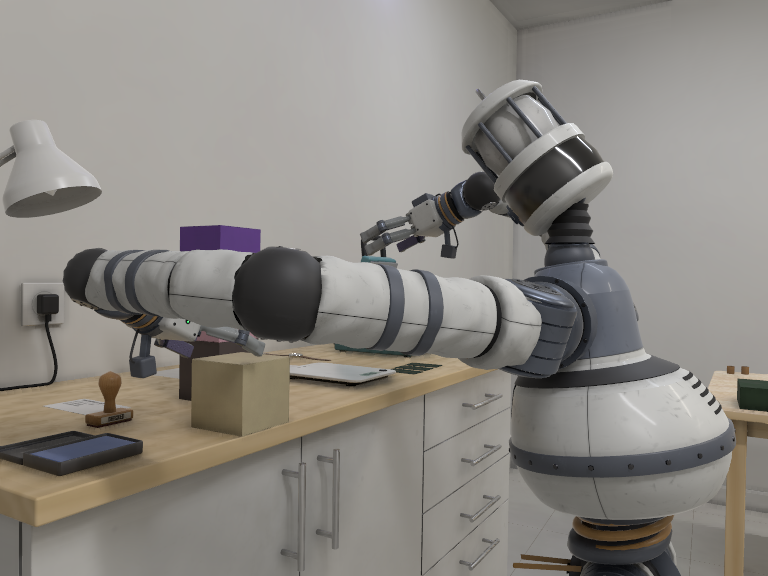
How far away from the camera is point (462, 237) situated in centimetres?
303.1

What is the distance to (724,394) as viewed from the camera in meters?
2.014

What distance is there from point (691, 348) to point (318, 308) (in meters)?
3.137

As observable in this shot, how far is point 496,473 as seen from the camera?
1.834 m

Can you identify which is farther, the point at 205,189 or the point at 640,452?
the point at 205,189

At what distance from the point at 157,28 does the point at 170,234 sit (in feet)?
1.589

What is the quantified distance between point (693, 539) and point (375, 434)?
216.9 cm

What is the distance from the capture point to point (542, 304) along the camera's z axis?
0.656 meters

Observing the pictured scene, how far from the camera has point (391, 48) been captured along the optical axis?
2.398 m

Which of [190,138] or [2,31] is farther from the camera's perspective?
[190,138]

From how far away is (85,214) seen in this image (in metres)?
1.309

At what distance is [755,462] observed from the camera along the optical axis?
10.031 ft

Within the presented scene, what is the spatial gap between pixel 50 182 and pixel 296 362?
835 mm

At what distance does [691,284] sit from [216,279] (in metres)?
3.167

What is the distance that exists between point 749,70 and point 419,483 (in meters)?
2.840

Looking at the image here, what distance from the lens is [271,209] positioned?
181.8 centimetres

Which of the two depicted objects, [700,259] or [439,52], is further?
[700,259]

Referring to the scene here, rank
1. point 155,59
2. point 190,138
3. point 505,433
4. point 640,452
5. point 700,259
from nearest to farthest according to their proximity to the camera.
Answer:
point 640,452 < point 155,59 < point 190,138 < point 505,433 < point 700,259

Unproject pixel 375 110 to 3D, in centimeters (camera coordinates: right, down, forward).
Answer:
(-3.2, -66.3, 230.6)

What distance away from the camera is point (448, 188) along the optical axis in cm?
287.8

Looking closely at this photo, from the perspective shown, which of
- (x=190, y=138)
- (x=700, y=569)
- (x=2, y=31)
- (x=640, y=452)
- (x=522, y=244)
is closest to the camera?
(x=640, y=452)

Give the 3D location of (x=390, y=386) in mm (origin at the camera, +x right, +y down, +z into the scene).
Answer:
(13, 202, 1267)

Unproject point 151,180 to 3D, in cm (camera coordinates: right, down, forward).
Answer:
(-54.6, -25.3, 145.2)
